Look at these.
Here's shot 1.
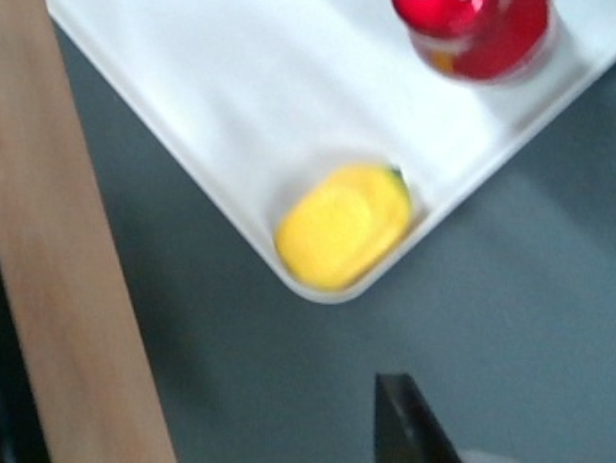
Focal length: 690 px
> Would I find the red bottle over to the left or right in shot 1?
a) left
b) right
b)
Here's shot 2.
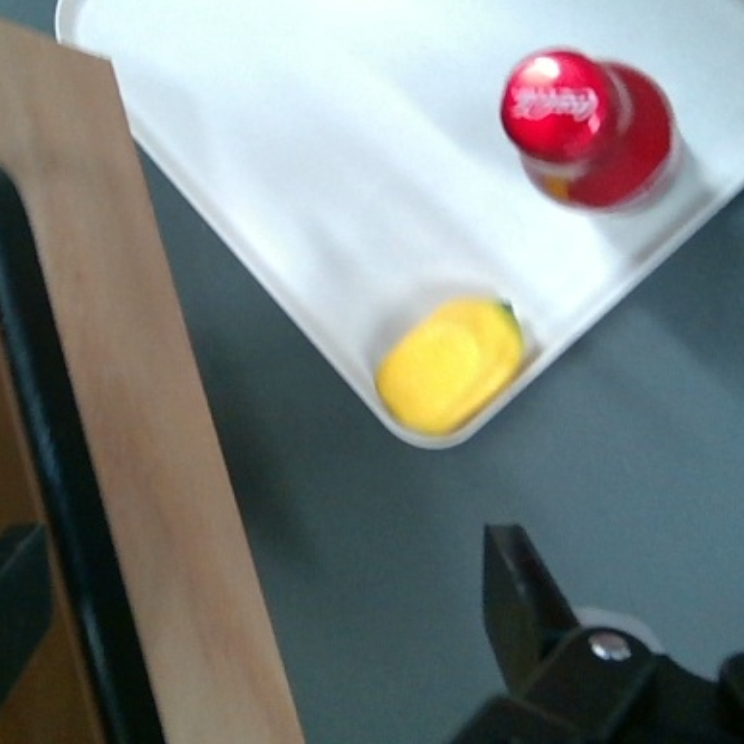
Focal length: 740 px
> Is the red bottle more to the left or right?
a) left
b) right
b)
